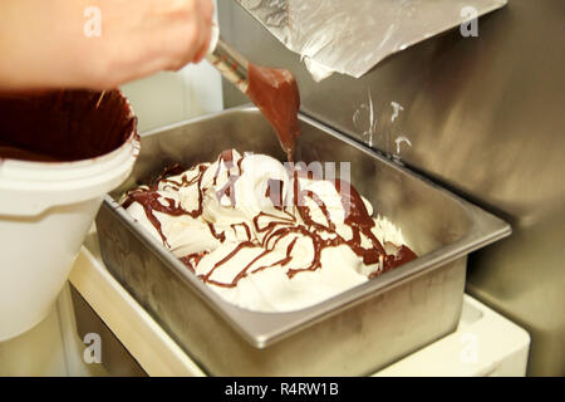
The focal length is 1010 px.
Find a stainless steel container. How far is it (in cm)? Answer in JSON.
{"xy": [319, 325], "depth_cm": 92.3}
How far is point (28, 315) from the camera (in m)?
0.980
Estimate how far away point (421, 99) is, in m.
1.113
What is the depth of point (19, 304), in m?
0.955
